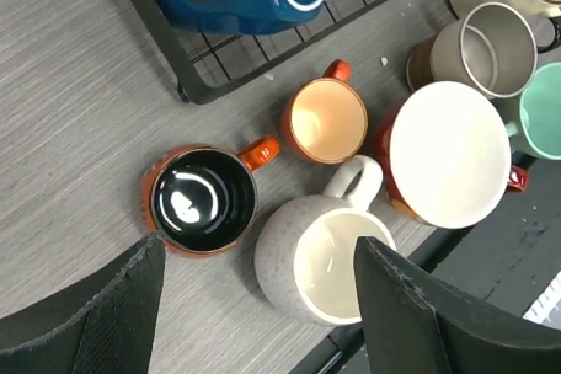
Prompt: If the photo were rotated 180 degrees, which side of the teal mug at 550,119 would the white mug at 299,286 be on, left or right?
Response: right

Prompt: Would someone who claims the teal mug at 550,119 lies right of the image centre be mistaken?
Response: no

